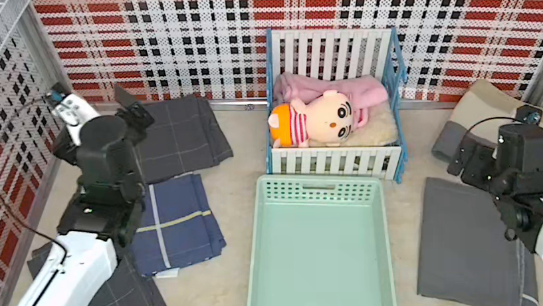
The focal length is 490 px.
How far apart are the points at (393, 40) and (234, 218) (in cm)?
53.5
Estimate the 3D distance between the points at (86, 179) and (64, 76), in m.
0.73
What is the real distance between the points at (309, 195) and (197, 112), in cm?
37.0
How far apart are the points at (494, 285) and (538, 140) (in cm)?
40.8
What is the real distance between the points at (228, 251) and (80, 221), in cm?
43.9
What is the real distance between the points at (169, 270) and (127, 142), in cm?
42.2
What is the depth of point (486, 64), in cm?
120.4
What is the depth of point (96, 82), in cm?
124.0
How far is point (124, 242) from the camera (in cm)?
58.9
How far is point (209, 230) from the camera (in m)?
0.99
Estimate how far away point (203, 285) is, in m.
0.94
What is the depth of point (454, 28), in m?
1.13
